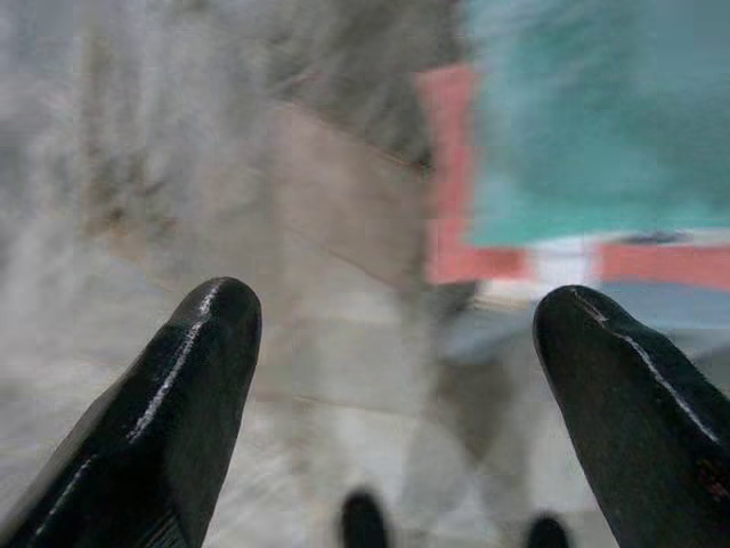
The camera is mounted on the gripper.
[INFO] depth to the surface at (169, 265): 30.7in.
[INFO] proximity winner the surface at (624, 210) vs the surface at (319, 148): The surface at (624, 210).
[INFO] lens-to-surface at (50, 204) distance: 31.3in.
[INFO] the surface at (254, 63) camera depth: 35.0in.
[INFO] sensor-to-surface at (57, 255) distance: 30.5in.
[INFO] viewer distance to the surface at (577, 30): 14.1in.
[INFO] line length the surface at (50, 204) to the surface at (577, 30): 33.0in.
